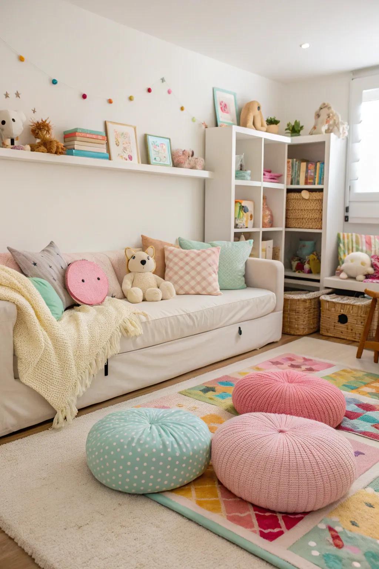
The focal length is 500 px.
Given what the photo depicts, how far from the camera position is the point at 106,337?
100 inches

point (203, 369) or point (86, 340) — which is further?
point (203, 369)

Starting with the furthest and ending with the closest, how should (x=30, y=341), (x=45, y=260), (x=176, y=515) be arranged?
(x=45, y=260) > (x=30, y=341) > (x=176, y=515)

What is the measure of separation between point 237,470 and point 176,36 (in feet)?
10.5

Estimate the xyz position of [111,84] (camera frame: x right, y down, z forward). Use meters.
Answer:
(-0.55, -1.41, 3.50)

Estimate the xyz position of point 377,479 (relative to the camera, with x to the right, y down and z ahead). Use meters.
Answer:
(0.74, 0.77, 1.96)

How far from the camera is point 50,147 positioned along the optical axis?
300 centimetres

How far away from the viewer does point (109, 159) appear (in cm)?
344

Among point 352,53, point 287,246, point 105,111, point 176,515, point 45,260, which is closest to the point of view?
point 176,515

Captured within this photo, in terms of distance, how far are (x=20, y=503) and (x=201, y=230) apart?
3.00 metres

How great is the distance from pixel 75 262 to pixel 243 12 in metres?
1.96

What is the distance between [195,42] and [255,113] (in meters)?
0.87

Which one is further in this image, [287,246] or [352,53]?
[287,246]

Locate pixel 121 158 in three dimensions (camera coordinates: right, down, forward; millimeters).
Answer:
(-483, -896, 3541)

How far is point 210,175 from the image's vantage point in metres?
4.20

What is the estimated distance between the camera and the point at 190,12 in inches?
129

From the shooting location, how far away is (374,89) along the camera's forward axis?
4508 millimetres

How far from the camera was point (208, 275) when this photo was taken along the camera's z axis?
358 centimetres

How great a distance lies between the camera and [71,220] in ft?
11.0

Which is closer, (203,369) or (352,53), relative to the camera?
(203,369)

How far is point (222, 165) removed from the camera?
4195 millimetres

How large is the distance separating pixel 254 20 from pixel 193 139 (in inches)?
42.6

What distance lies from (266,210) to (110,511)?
11.6ft
